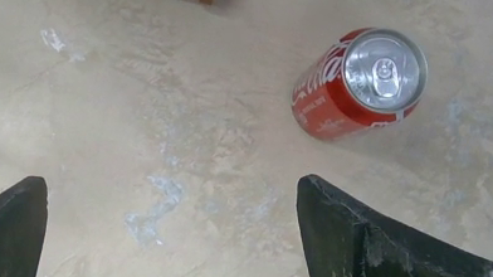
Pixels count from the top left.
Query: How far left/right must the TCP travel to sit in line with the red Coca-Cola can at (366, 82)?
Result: 119 mm right
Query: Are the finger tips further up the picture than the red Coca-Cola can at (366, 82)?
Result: No
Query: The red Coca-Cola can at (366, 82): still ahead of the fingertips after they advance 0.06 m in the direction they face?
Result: Yes
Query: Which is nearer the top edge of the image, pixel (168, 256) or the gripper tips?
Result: The gripper tips
